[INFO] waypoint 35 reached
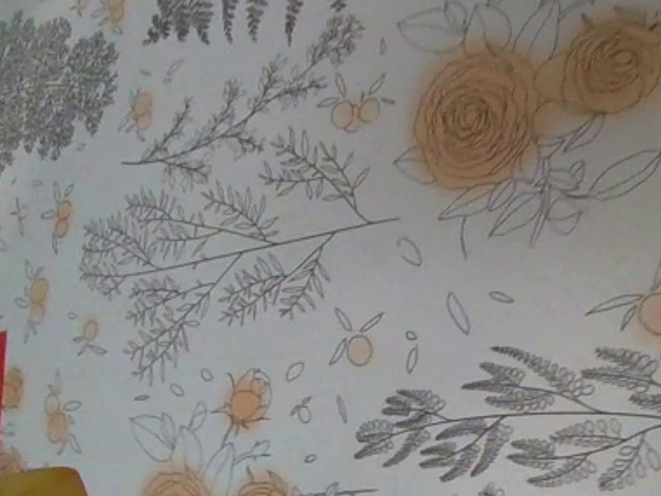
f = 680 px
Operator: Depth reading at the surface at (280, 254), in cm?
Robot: roughly 23.3 cm
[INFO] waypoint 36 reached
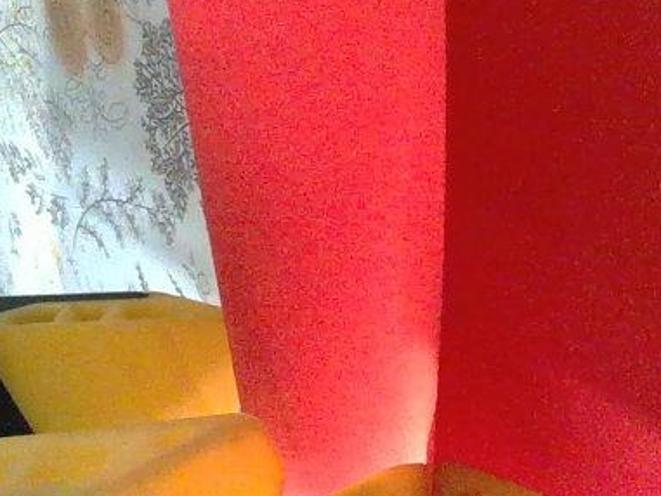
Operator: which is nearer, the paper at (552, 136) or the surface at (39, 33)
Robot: the paper at (552, 136)
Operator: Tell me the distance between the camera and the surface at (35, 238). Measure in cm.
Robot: roughly 39.2 cm
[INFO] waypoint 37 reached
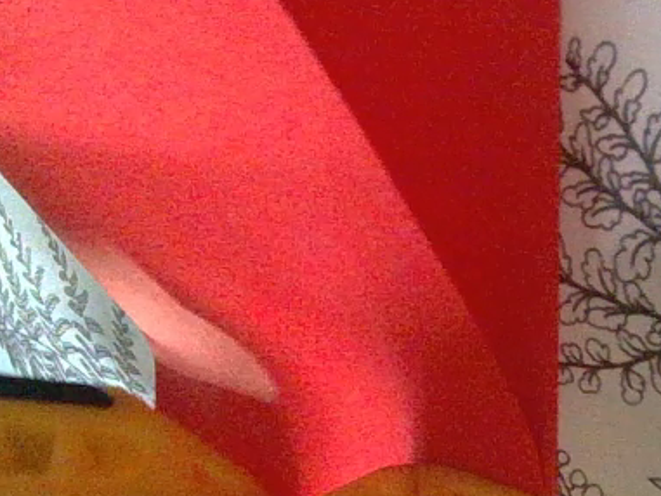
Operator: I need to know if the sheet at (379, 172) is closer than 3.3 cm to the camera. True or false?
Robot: false
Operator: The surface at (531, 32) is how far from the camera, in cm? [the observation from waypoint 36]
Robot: roughly 8.1 cm
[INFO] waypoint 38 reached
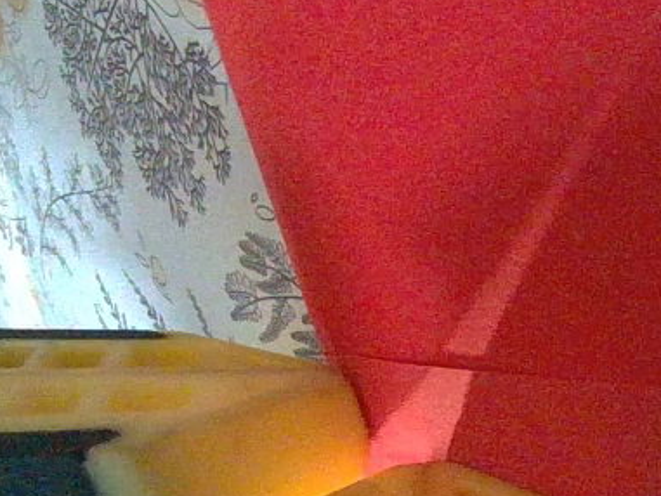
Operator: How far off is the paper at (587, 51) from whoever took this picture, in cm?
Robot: roughly 5.3 cm
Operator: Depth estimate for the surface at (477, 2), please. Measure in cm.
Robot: roughly 6.0 cm
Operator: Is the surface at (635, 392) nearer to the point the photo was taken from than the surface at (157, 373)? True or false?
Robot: true
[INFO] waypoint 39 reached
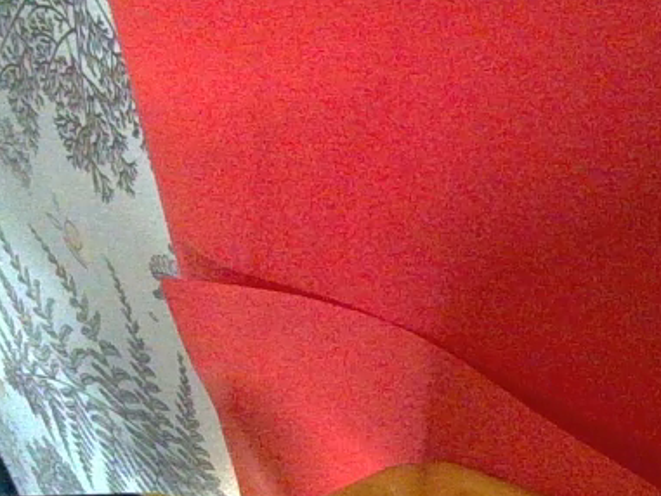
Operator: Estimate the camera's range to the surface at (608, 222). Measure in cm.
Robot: roughly 6.0 cm
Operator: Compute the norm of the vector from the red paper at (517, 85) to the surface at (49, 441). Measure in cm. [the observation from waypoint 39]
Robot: roughly 24.1 cm
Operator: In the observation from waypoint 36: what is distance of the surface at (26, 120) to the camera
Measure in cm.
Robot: roughly 34.0 cm
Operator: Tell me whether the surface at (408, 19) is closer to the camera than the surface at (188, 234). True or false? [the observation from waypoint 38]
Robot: true
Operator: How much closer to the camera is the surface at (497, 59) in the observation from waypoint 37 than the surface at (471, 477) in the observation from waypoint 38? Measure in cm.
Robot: 2.2 cm
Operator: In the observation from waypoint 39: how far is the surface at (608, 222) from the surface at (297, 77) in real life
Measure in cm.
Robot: roughly 4.4 cm
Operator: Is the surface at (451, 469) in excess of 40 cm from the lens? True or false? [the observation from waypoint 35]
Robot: false
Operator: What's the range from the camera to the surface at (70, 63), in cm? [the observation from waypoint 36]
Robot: roughly 26.5 cm
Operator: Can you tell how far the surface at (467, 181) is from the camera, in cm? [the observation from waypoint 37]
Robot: roughly 6.7 cm
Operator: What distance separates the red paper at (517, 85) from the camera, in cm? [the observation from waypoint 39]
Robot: roughly 6.2 cm
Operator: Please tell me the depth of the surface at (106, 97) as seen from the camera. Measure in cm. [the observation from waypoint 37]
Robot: roughly 9.3 cm
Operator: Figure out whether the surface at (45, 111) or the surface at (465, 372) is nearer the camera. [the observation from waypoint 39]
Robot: the surface at (465, 372)
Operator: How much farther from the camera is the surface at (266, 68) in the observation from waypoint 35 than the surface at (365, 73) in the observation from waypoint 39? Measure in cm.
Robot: 17.4 cm
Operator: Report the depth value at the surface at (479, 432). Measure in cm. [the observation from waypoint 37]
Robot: roughly 7.9 cm
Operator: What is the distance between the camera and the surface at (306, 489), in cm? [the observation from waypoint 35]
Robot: roughly 21.2 cm
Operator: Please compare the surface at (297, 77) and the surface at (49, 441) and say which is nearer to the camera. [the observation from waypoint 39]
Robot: the surface at (297, 77)
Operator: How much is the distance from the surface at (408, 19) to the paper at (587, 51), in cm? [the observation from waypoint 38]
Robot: roughly 2.1 cm
